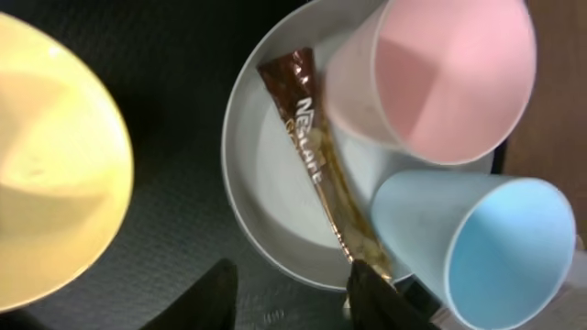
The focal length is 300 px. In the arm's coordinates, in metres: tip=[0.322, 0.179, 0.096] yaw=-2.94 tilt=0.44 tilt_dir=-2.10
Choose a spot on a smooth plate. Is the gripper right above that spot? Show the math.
Smooth plate: at (266, 198)
Going straight down, the gripper lands at: (245, 204)
Gap right in the picture ≈ 0.014 m
Gap up in the picture ≈ 0.001 m
Picture right, in the arm's axes = (cos(yaw), sin(yaw)) = (cos(-2.94), sin(-2.94)) = (-0.980, -0.200)
Picture up, in the arm's axes = (-sin(yaw), cos(yaw)) = (0.200, -0.980)
Move = gap right × picture right + gap up × picture up = 0.014 × (-0.980, -0.200) + 0.001 × (0.200, -0.980) = (-0.014, -0.004) m
Target = tip + move = (0.322, 0.179) + (-0.014, -0.004) = (0.308, 0.175) m
Distance to move = √((-0.014)² + (-0.004)²) = 0.015 m
Lined up (within 0.02 m)? 0.015 < 0.02, so yes
